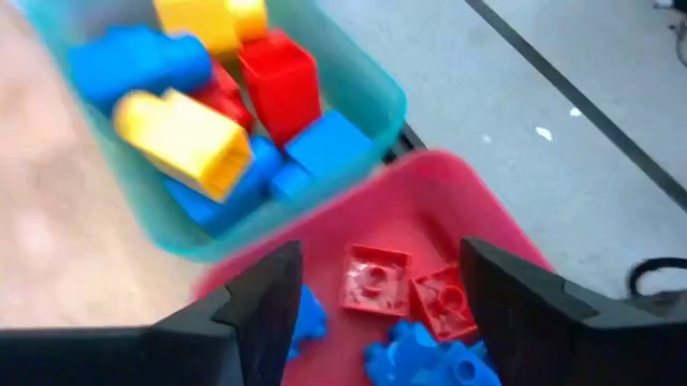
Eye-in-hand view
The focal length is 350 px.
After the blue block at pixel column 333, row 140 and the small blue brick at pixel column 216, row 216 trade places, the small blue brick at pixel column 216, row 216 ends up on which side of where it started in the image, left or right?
right
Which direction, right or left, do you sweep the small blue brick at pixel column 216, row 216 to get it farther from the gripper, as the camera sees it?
left
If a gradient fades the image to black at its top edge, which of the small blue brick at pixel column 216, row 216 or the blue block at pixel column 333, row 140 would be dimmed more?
the blue block
